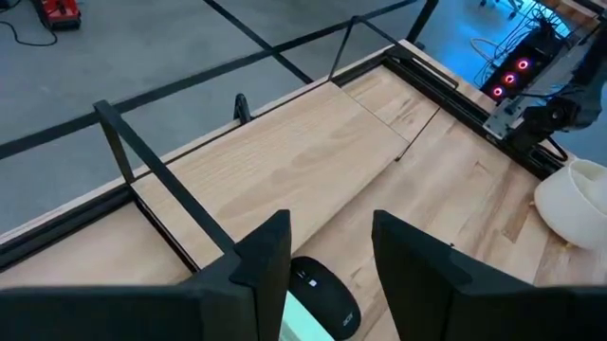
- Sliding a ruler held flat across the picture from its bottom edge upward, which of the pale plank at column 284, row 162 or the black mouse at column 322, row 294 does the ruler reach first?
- The black mouse
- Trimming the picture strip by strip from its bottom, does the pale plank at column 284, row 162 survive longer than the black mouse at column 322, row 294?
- Yes
